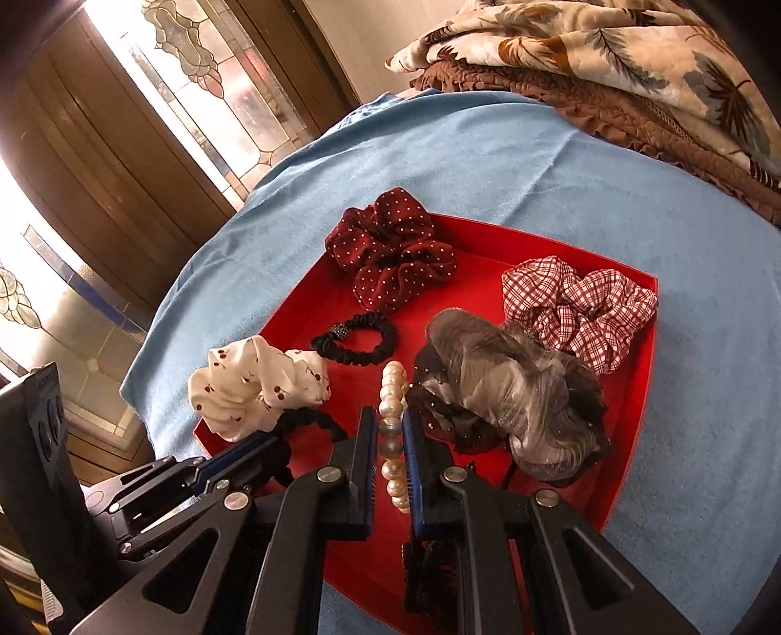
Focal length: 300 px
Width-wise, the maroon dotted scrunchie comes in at 7.0 cm.
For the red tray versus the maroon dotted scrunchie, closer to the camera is the red tray.
